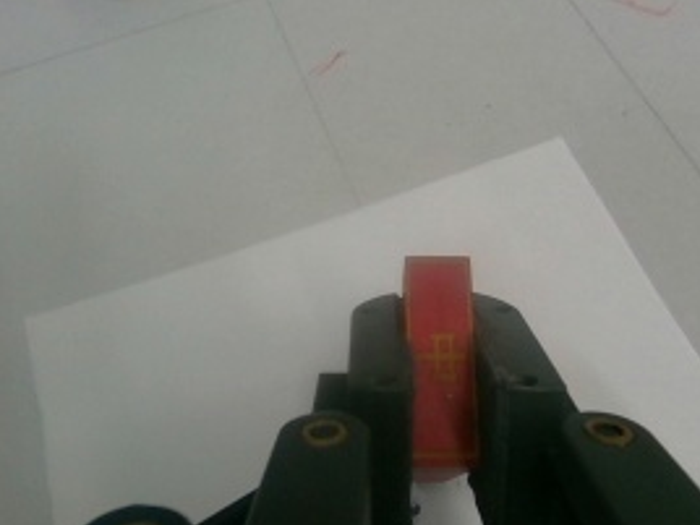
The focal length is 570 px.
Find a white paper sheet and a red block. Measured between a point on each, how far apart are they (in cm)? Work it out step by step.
White paper sheet: pixel (178, 361), depth: about 13.8 cm
Red block: pixel (437, 275), depth: about 9.6 cm
Offset in the image plane: about 6.2 cm
Depth offset = 13.8 - 9.6 = 4.2 cm
Straight-line distance = sqrt(offset in the image plane^2 + depth offset^2) = sqrt(6.2^2 + 4.2^2) = 7.5 cm
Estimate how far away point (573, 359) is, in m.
0.134
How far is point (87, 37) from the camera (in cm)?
18.8
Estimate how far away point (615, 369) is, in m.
0.133
